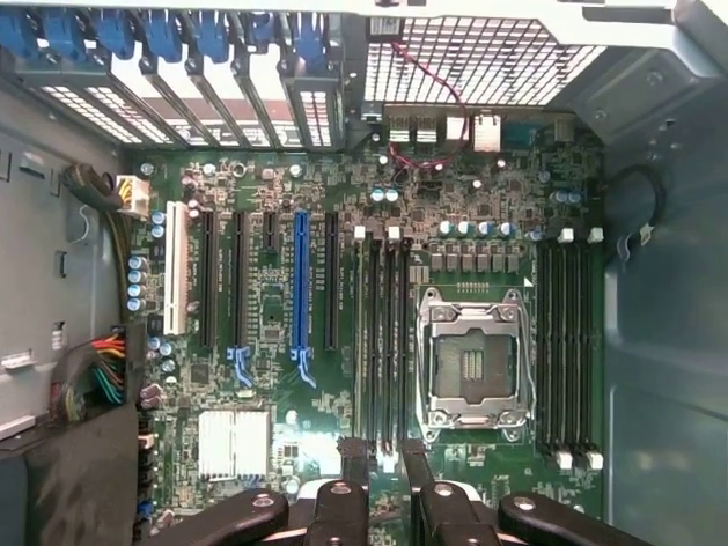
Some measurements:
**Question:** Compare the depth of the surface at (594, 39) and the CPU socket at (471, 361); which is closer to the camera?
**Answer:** surface at (594, 39)

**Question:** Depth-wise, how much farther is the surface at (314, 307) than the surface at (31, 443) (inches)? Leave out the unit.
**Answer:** 4.4

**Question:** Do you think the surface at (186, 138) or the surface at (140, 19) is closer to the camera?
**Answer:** surface at (140, 19)

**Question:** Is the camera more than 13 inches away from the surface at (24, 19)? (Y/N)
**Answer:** N

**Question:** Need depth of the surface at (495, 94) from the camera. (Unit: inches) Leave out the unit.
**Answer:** 10.5

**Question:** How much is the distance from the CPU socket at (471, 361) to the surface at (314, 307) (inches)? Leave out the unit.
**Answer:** 4.5

